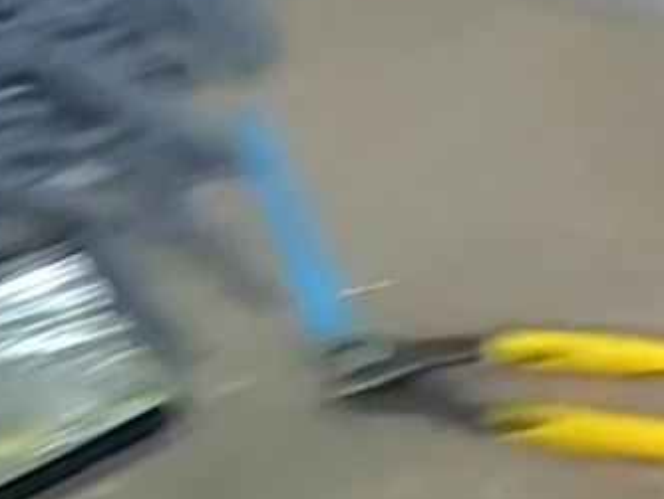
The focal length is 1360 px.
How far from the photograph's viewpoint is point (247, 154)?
55.9 cm

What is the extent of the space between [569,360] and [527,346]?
15 millimetres

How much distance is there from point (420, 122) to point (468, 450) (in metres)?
0.222

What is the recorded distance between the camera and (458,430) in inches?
18.20

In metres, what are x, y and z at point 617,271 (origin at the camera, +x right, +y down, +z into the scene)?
(0.127, 0.010, 0.603)

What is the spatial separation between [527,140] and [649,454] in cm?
20.0

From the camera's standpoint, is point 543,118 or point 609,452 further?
point 543,118

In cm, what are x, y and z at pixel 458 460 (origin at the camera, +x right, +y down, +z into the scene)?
(4.2, 7.0, 45.7)

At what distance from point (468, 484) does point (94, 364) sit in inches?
5.40

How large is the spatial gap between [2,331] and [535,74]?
261 mm

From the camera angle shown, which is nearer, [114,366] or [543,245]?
[114,366]

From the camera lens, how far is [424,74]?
25.12 inches

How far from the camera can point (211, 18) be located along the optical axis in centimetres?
62.0

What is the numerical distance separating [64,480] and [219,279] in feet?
0.321

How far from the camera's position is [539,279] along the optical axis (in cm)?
62.5

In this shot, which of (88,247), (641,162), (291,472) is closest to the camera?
(291,472)

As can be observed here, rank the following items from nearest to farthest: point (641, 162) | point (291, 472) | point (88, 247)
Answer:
1. point (291, 472)
2. point (88, 247)
3. point (641, 162)

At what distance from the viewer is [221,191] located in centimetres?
54.4

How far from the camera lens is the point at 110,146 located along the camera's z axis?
55.2 cm

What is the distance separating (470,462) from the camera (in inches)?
18.01

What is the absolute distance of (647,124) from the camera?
57.7 cm

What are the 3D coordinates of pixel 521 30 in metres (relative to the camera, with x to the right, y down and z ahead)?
(0.086, -0.099, 0.609)

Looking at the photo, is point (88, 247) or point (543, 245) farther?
point (543, 245)
